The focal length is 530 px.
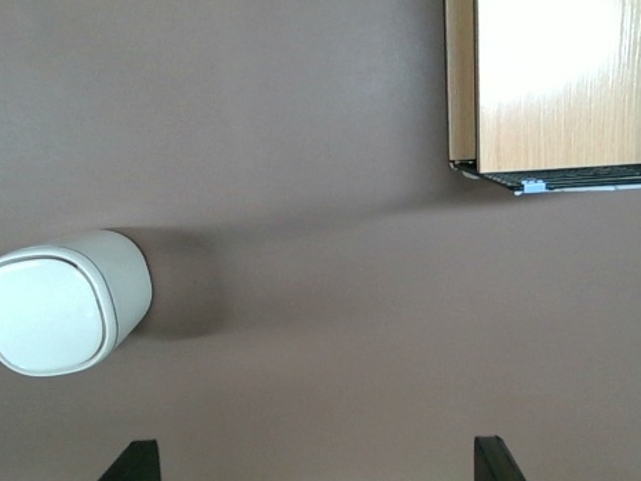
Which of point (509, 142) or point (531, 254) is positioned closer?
point (509, 142)

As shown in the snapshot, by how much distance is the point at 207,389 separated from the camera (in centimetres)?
69.6

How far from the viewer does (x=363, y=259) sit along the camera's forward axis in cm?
64.5

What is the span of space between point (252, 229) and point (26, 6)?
0.347 metres

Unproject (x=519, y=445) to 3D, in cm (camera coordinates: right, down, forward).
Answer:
(26.5, 27.5, 68.6)

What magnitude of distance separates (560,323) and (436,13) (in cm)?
40.1

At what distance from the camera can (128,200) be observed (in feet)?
2.128

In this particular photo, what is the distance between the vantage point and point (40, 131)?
63.8 centimetres

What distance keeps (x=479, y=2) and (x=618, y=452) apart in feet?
1.979

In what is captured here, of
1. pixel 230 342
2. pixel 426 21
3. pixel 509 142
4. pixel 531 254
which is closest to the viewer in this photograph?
pixel 509 142

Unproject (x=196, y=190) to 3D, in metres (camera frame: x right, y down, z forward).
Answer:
(-0.146, -0.059, 0.641)

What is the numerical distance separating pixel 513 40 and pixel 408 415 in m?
0.469

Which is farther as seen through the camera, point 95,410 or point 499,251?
point 95,410

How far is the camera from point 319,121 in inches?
24.16

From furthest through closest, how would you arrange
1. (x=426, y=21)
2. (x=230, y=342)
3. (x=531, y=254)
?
(x=230, y=342) → (x=531, y=254) → (x=426, y=21)

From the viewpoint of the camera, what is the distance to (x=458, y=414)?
0.681 metres

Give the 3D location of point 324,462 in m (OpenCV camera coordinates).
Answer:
(0.006, 0.299, 0.709)

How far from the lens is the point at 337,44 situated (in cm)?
59.4

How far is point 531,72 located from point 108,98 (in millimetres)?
459

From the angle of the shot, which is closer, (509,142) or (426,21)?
(509,142)

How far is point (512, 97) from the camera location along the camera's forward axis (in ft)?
1.532

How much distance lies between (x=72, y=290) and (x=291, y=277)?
0.241 metres

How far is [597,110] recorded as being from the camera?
1.523 ft
